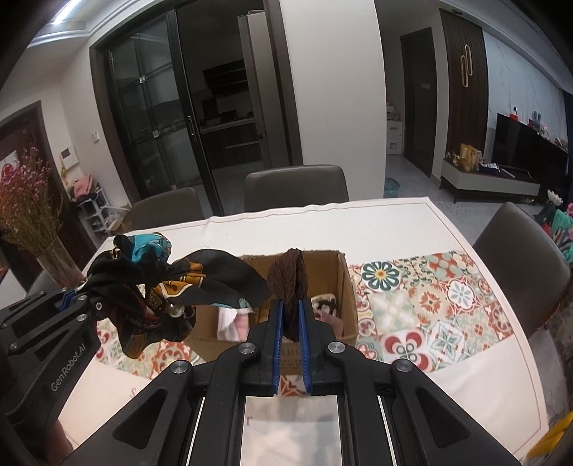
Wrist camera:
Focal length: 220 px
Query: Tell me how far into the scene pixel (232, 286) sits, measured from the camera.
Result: 17.9 cm.
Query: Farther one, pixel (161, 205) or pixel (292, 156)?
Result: Pixel (292, 156).
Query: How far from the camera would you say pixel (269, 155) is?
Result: 166.6 cm.
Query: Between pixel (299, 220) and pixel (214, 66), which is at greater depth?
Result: Pixel (214, 66).
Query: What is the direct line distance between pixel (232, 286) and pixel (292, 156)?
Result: 143.6 cm.
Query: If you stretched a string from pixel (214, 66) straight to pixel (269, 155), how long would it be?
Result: 240.3 cm.
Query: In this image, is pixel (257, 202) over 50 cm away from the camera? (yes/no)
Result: Yes.
